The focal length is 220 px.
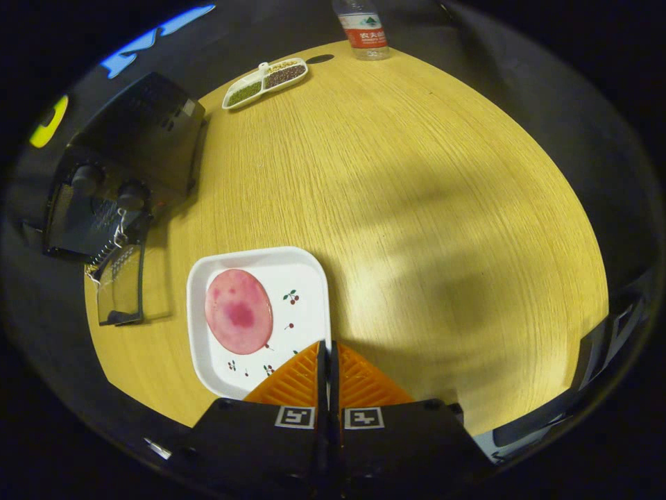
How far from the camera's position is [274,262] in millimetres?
168

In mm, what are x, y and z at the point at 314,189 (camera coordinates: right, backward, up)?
(-15, -178, 57)

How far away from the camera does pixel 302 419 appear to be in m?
0.055

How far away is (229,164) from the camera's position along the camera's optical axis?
0.741 feet

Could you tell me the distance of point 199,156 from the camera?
0.271m

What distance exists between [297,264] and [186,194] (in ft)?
0.644

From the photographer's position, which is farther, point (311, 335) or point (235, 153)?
point (235, 153)

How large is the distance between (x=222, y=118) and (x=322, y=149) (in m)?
0.269

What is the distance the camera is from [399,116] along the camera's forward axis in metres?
0.175

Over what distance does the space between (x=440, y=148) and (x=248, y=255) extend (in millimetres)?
190

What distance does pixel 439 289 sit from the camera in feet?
0.441

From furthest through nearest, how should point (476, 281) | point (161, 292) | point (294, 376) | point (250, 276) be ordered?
point (161, 292)
point (250, 276)
point (476, 281)
point (294, 376)

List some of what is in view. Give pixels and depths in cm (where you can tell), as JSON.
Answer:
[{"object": "white plate", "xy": [308, 274], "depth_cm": 16.2}, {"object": "open toaster oven", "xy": [114, 180]}, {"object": "pink food", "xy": [238, 311], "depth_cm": 16.7}]

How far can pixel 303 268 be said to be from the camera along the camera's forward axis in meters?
0.164

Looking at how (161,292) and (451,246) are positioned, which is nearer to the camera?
(451,246)

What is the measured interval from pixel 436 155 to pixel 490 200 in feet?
0.203

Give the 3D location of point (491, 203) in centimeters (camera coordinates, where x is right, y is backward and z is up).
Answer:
(12.0, -13.5, 4.1)

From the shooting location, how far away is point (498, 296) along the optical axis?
0.118 meters
